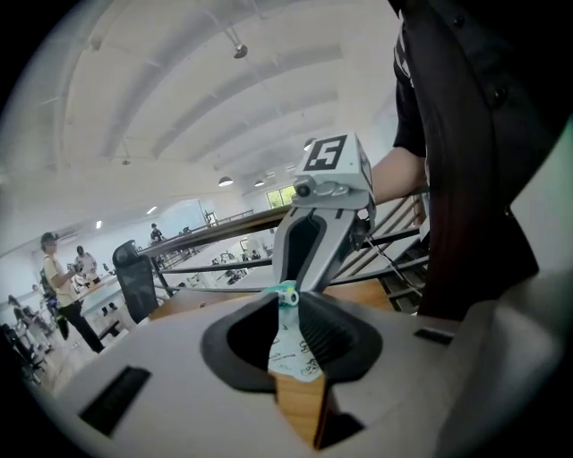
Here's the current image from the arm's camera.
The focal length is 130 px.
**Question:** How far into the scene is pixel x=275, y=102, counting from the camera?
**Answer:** 278.0 centimeters

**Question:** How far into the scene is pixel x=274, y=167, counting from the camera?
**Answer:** 586.3 centimeters

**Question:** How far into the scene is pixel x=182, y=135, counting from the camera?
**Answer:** 265.5 centimeters

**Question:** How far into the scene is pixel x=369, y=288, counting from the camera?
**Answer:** 34.3 centimeters

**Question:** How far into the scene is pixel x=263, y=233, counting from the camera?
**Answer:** 713.7 centimeters

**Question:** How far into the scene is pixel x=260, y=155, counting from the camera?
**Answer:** 507.5 centimeters

